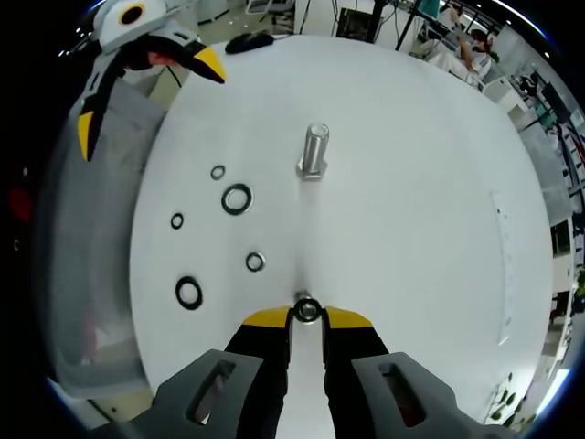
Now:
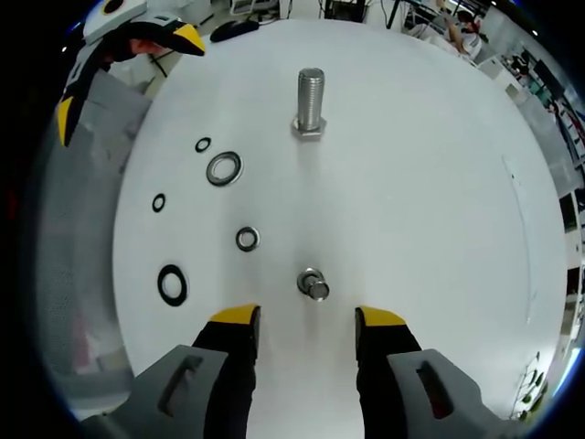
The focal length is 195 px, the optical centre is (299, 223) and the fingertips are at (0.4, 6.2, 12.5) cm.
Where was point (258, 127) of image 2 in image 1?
[267, 161]
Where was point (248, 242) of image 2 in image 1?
[255, 265]
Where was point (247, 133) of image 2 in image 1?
[257, 165]
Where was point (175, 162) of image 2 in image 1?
[191, 184]
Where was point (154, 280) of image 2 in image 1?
[173, 287]
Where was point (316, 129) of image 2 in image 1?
[318, 172]
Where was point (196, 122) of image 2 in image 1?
[211, 145]
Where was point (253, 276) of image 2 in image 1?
[259, 291]
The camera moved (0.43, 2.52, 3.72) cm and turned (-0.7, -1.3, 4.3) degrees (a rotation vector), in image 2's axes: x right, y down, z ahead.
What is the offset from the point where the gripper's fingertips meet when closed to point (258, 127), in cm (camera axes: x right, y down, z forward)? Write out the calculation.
Same point in image 1: (267, 161)
Lens distortion: too large to triangulate
Estimated depth ≈ 17.2 cm
Right of the camera ≈ -4.1 cm
Down from the camera ≈ -9.5 cm
From the fingertips = (right, down, depth) − fingertips = (-4.1, -9.5, 17.2) − (0.4, 6.2, 12.5) = (-4.5, -15.7, 4.7) cm
If I closed now, would that point be between the fingertips? no
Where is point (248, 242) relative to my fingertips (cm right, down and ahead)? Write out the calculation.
Same point in image 1: (255, 265)
Lens distortion: small
Corrected for the turn = (255, 265) rotated by (0.7, 1.3, -4.3) degrees = (263, 265)
Parallax in y = 265 − 242 = 23 px
Pixels from centre = 265 − 223 = 42 px
Depth = (focal length × move down − pixels from centre × move ahead) / parallax = (195 × 2.52 − 42 × 3.72) / 23 = (491.4 − 156.24) / 23 = 335.16 / 23 = 14.6 cm
Right of the camera ≈ -4.0 cm
Down from the camera ≈ 1.4 cm
From the fingertips = (right, down, depth) − fingertips = (-4.0, 1.4, 14.6) − (0.4, 6.2, 12.5) = (-4.4, -4.8, 2.1) cm
If I closed now, would that point be between the fingertips? no
